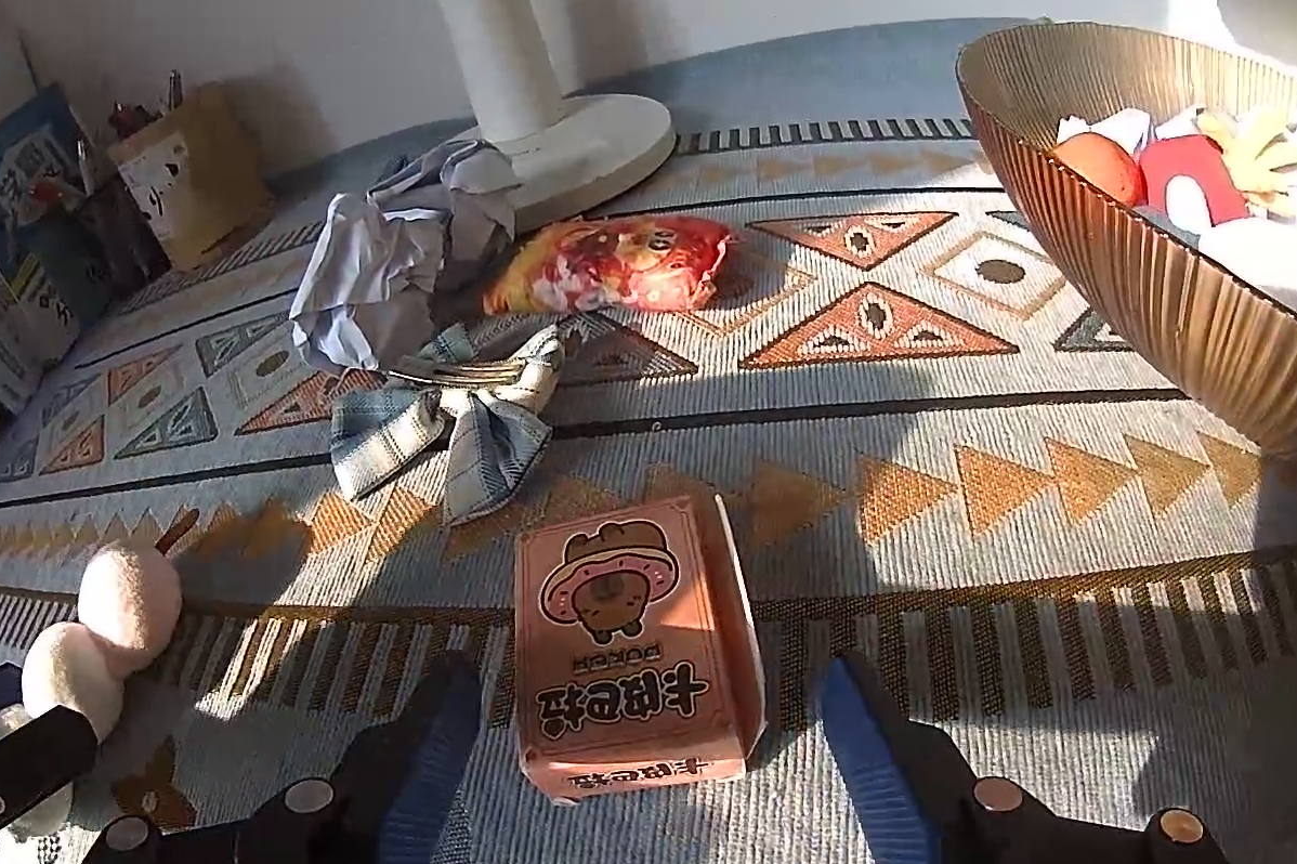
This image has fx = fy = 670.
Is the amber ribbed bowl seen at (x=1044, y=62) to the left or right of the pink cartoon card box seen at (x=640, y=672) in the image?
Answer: Right.
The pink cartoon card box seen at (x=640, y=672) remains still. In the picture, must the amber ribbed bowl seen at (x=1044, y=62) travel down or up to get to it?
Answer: Down.
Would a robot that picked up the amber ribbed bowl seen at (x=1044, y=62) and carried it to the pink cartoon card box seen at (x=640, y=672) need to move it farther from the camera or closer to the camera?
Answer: Closer.
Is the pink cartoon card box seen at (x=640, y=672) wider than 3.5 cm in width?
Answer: Yes.
